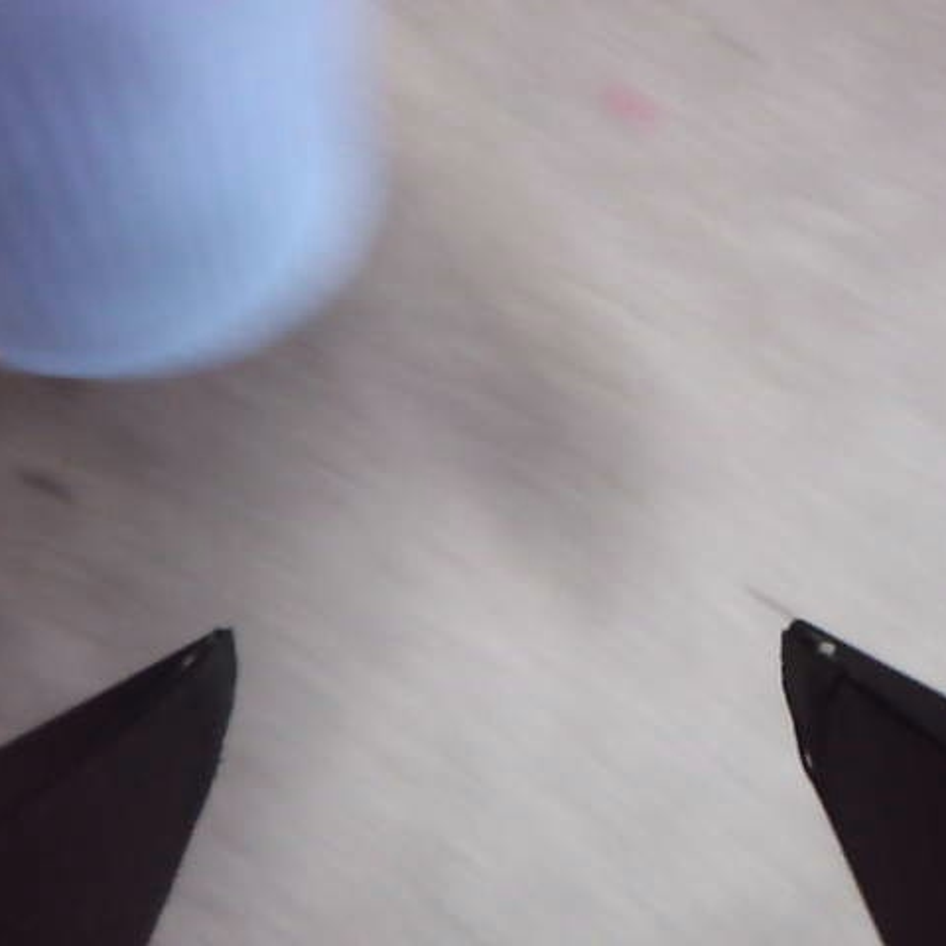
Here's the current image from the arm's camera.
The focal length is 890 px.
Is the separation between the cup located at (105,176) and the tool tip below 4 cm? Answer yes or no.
No.
